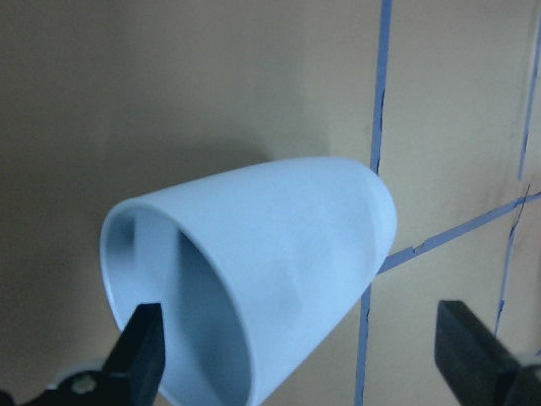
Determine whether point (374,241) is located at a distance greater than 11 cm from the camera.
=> Yes
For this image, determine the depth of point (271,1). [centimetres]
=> It's roughly 20.9 cm from the lens.
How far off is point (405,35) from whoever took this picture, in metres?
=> Maybe 0.283 m.
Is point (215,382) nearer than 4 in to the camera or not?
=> No
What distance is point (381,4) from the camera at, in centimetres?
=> 26.3 cm.
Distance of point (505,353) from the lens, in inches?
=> It's roughly 4.5 in from the lens.
